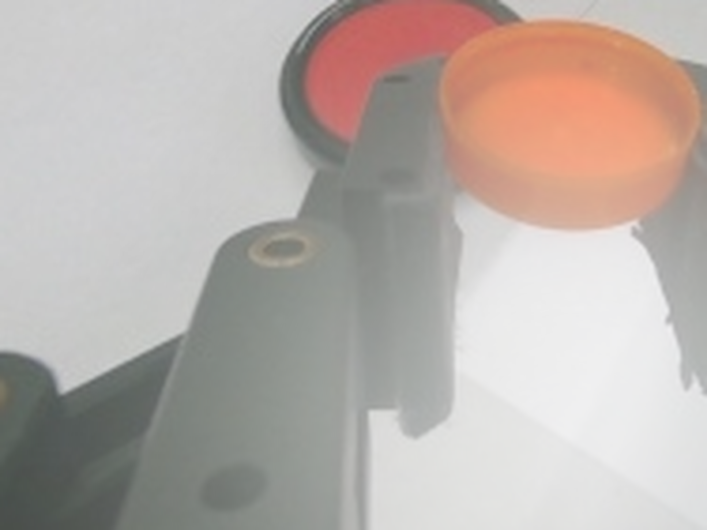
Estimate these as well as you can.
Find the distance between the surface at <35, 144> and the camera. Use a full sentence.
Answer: In camera coordinates, the surface at <35, 144> has a depth of 237 millimetres.
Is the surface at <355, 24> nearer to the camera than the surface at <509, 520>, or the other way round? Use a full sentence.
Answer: Of the surface at <509, 520> and the surface at <355, 24>, the camera is closer to the surface at <509, 520>.
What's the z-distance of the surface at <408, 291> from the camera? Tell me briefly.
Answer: The surface at <408, 291> is at a depth of 82 millimetres.
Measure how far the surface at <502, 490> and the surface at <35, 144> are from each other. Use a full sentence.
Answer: In the real scene, the surface at <502, 490> and the surface at <35, 144> are separated by 157 millimetres, point to point.
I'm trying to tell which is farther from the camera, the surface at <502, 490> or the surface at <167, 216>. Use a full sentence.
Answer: Checking the surface at <502, 490> against the surface at <167, 216>, the farther from the camera turns out to be the surface at <167, 216>.
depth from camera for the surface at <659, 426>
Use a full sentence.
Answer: From where the picture was taken, the surface at <659, 426> is about 166 millimetres away.
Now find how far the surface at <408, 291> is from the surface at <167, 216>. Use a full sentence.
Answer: The estimated distance from the surface at <408, 291> to the surface at <167, 216> is 145 millimetres.
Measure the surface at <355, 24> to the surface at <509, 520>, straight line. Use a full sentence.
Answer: Between the surface at <355, 24> and the surface at <509, 520>, the distance is 135 millimetres.
